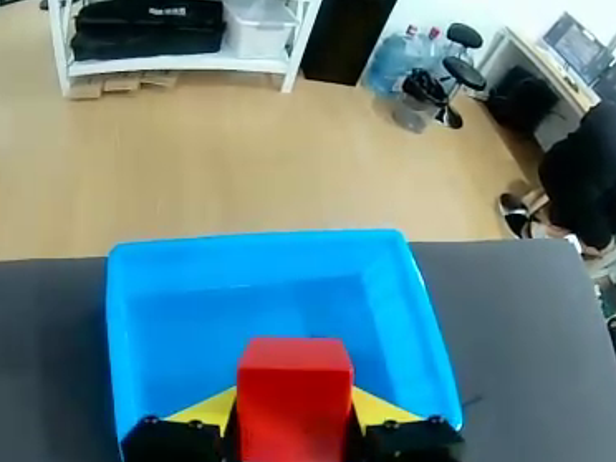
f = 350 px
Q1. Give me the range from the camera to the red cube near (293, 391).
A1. 3.5 in

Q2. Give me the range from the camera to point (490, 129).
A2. 89.3 in

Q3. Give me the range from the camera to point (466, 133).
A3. 81.9 in

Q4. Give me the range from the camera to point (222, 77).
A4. 63.6 in

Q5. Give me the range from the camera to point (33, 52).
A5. 54.7 in

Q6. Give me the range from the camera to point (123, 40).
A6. 46.9 in

